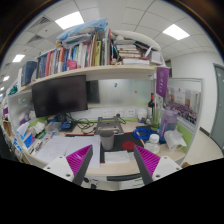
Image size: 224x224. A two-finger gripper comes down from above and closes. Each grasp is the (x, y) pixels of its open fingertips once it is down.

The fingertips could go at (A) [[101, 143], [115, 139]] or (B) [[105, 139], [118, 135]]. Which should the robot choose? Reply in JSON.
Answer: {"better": "A", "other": "misses"}

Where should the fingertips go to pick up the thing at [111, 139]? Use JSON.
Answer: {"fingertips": [[99, 142], [115, 140]]}

